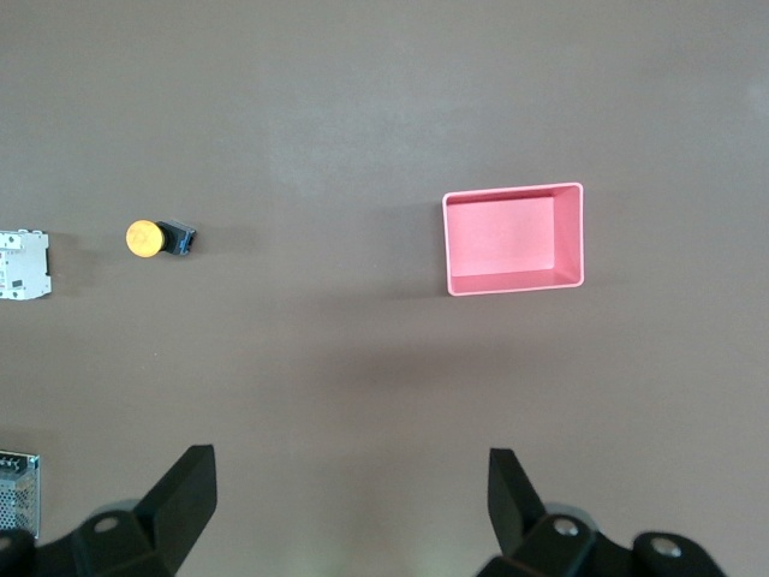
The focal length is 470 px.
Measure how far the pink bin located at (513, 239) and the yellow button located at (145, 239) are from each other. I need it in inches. 16 in
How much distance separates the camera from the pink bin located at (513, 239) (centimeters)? 55 cm
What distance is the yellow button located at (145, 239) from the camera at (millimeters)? 485 mm
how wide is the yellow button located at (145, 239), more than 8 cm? nope
